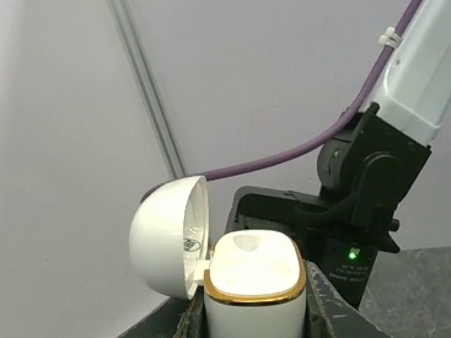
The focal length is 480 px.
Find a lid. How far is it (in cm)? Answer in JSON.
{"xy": [168, 231], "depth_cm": 10.6}
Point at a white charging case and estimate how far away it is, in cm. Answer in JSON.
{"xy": [251, 277], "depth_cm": 10.9}
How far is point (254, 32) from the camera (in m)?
0.863
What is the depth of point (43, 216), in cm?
78.9
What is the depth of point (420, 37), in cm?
34.0
